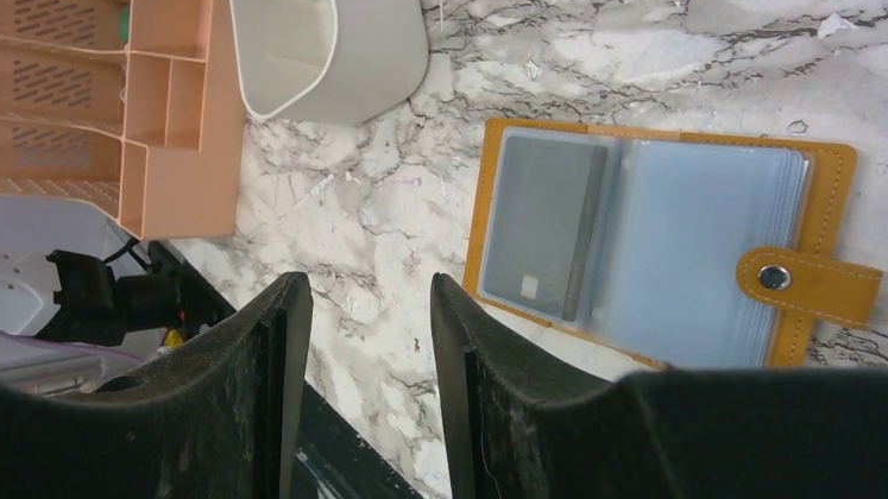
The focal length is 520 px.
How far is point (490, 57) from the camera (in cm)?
29.4
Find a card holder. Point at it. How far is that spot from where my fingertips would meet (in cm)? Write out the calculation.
Where the fingertips would meet: pixel (368, 282), depth ≈ 14.9 cm
Card holder: pixel (630, 220), depth ≈ 23.1 cm
Ahead = object depth - fingertip depth = 23.1 - 14.9 = 8.2 cm
Right of the fingertips ≈ 11.5 cm
Down from the fingertips ≈ -1.7 cm
Distance = sqrt(ahead^2 + right^2 + down^2) = sqrt(8.2^2 + 11.5^2 + (-1.7)^2) = 14.2 cm
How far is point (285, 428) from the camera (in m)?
0.116
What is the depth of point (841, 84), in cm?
18.6
